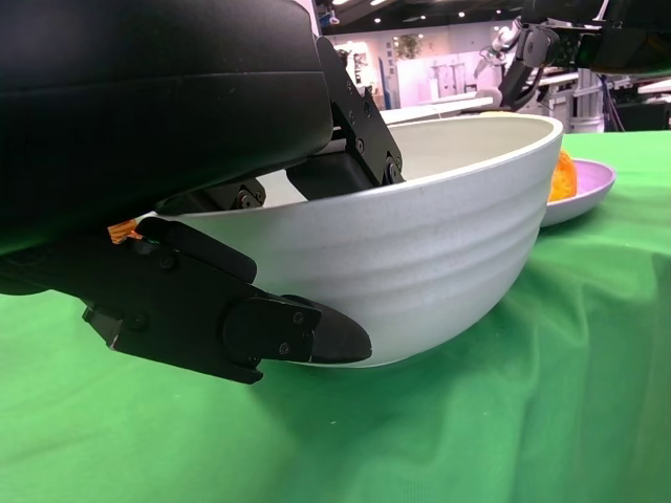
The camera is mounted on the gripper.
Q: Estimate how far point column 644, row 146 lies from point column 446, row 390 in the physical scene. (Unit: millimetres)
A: 517 millimetres
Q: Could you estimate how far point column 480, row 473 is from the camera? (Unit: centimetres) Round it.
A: 14 centimetres
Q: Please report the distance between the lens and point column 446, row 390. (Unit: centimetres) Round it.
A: 17 centimetres
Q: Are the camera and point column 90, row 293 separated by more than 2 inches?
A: Yes
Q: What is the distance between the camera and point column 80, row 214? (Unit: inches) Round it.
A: 3 inches
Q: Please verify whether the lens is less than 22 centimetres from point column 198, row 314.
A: Yes
